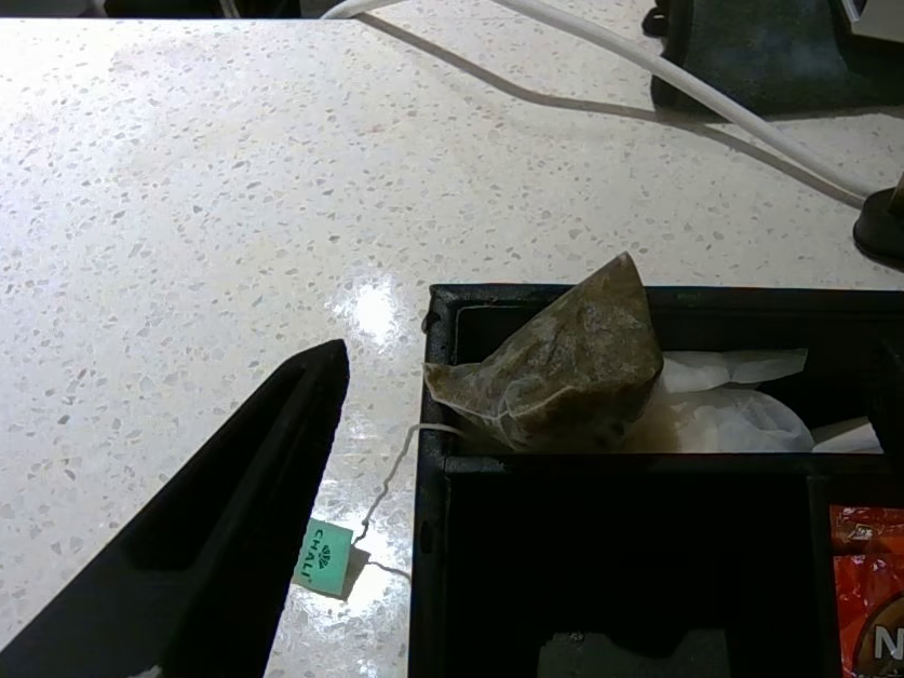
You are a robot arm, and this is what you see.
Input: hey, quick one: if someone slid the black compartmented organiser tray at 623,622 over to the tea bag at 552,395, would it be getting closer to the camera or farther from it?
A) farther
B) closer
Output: B) closer
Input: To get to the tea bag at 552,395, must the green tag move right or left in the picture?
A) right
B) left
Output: A) right
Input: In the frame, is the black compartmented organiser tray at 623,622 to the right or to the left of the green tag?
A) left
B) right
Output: B) right
